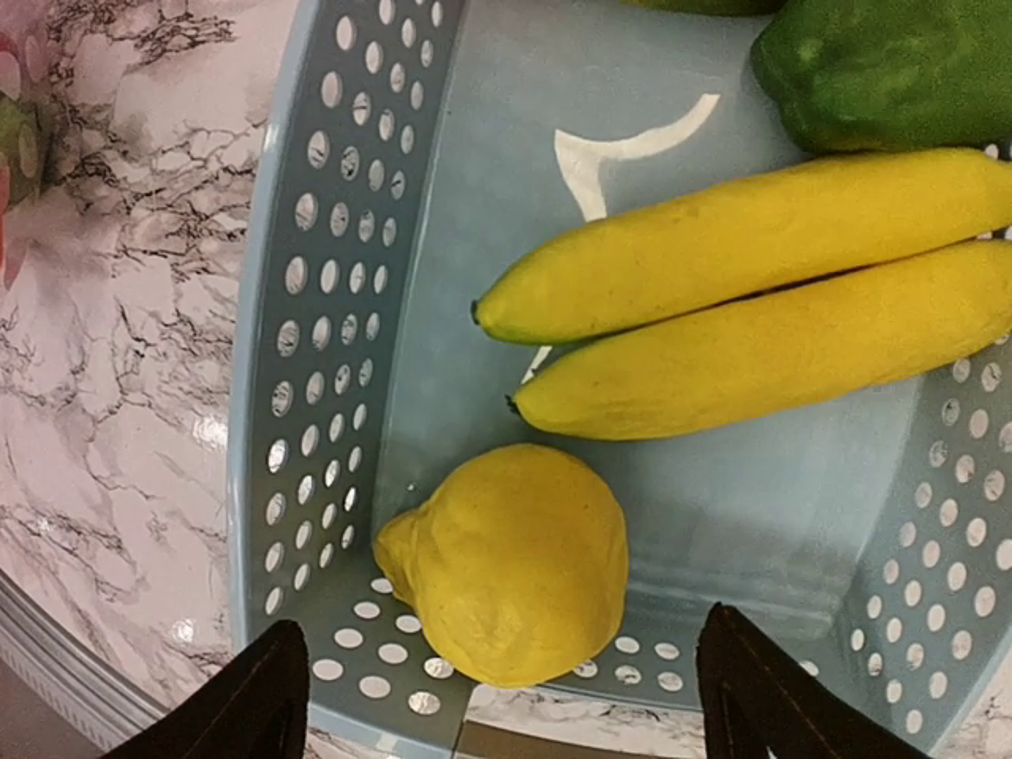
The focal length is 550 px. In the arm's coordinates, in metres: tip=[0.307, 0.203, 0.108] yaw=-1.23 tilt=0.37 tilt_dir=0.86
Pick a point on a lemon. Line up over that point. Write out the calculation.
Lemon: at (506, 560)
Where the gripper would land: (518, 586)
Offset right in the image ~ -0.003 m
Offset up in the image ~ 0.005 m
Image right, in the arm's axes = (cos(yaw), sin(yaw)) = (cos(-1.23), sin(-1.23)) = (0.334, -0.942)
Image up, in the arm's axes = (-sin(yaw), cos(yaw)) = (0.942, 0.334)
Move = offset right * image right + offset up * image up = -0.003 * (0.334, -0.942) + 0.005 * (0.942, 0.334) = (0.004, 0.004) m
Target = tip + move = (0.307, 0.203) + (0.004, 0.004) = (0.311, 0.207) m
Distance to move = sqrt(0.004**2 + 0.004**2) = 0.006 m
Lined up to begin with (within 0.02 m)? 0.006 < 0.02, so yes
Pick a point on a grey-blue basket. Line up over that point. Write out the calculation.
Grey-blue basket: at (315, 315)
Where the gripper would land: (518, 586)
Offset right in the image ~ -0.052 m
Offset up in the image ~ 0.062 m
Image right, in the arm's axes = (cos(yaw), sin(yaw)) = (cos(-1.23), sin(-1.23)) = (0.334, -0.942)
Image up, in the arm's axes = (-sin(yaw), cos(yaw)) = (0.942, 0.334)
Move = offset right * image right + offset up * image up = -0.052 * (0.334, -0.942) + 0.062 * (0.942, 0.334) = (0.041, 0.070) m
Target = tip + move = (0.307, 0.203) + (0.041, 0.070) = (0.348, 0.273) m
Distance to move = sqrt(0.041**2 + 0.070**2) = 0.081 m
Lined up to begin with (within 0.02 m)? 0.081 >= 0.02, so no
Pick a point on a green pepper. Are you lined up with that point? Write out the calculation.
Green pepper: at (886, 65)
Where the gripper would land: (518, 586)
Offset right in the image ~ 0.093 m
Offset up in the image ~ 0.126 m
Image right, in the arm's axes = (cos(yaw), sin(yaw)) = (cos(-1.23), sin(-1.23)) = (0.334, -0.942)
Image up, in the arm's axes = (-sin(yaw), cos(yaw)) = (0.942, 0.334)
Move = offset right * image right + offset up * image up = 0.093 * (0.334, -0.942) + 0.126 * (0.942, 0.334) = (0.150, -0.046) m
Target = tip + move = (0.307, 0.203) + (0.150, -0.046) = (0.457, 0.157) m
Distance to move = sqrt(0.150**2 + (-0.046)**2) = 0.157 m
Lined up (within 0.02 m)? 0.157 >= 0.02, so no
